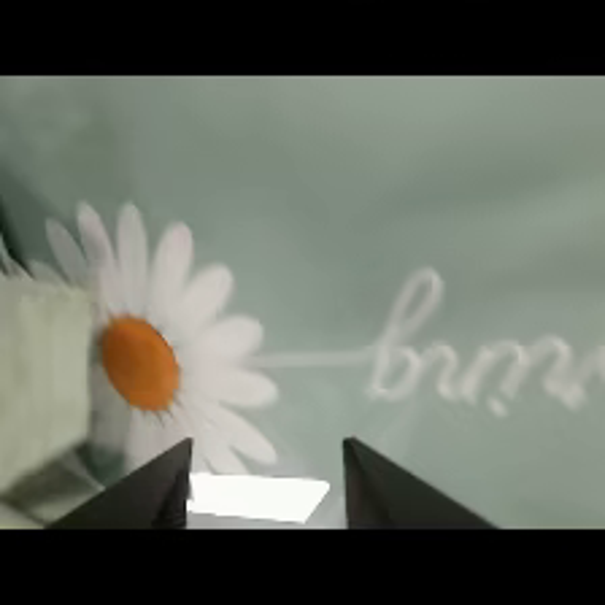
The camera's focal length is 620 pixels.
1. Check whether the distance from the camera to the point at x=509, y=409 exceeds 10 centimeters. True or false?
True.
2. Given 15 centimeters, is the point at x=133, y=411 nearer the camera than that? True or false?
False.
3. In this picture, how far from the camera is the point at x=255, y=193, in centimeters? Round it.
Roughly 20 centimeters.
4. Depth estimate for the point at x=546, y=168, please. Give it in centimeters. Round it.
Roughly 16 centimeters.
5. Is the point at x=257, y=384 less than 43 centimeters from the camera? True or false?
True.
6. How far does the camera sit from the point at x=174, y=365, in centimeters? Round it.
Roughly 25 centimeters.
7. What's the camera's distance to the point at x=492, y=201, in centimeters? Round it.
Roughly 17 centimeters.
